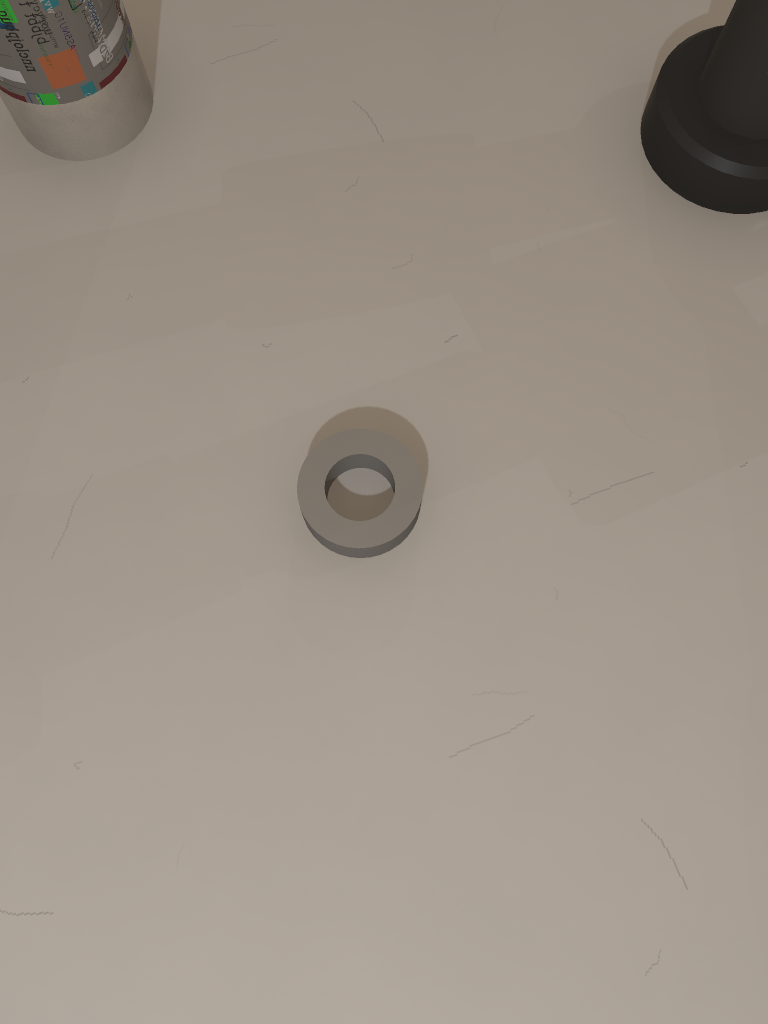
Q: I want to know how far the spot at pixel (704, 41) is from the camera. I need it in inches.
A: 16.7 inches
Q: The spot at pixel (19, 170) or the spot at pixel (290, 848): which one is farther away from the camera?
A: the spot at pixel (19, 170)
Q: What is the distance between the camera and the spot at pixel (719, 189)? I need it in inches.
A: 16.4 inches
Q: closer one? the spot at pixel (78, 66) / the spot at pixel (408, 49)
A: the spot at pixel (78, 66)
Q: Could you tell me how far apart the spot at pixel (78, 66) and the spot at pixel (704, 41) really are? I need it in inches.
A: 12.4 inches
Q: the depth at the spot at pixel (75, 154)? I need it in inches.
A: 17.3 inches
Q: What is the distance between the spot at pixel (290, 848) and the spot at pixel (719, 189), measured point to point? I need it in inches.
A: 14.9 inches
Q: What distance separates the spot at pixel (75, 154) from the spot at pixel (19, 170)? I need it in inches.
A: 1.3 inches
